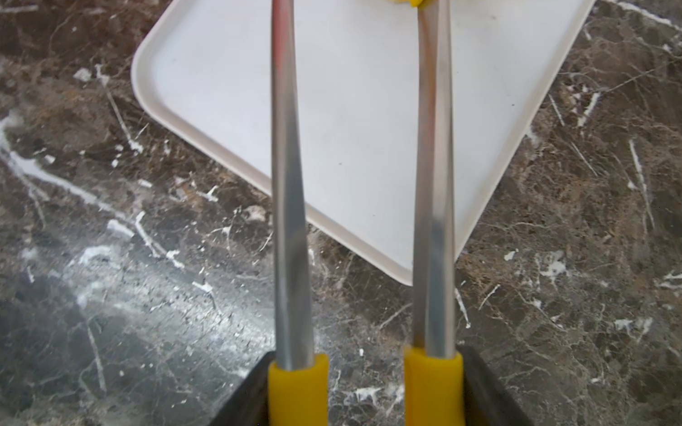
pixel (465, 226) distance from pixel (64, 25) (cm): 32.2
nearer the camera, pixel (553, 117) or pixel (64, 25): pixel (64, 25)
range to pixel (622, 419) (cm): 27.7
